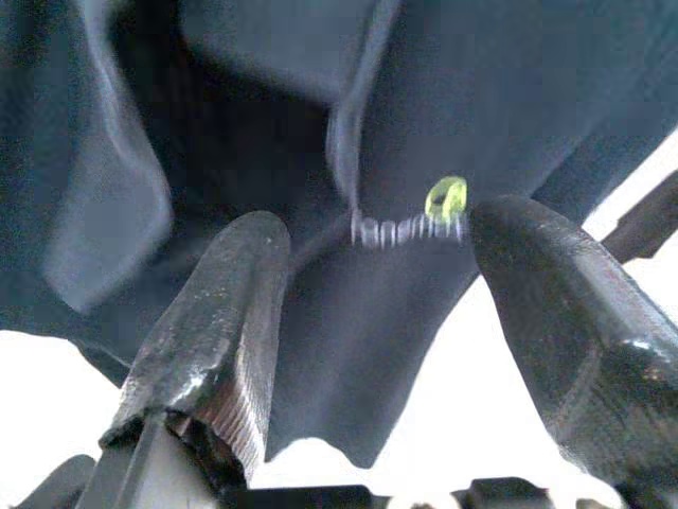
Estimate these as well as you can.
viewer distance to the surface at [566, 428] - 66 mm.
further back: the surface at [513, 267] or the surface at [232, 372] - The surface at [513, 267].
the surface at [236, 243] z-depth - 75 mm.
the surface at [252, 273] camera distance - 68 mm.
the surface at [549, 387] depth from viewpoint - 69 mm.
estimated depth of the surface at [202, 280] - 67 mm.
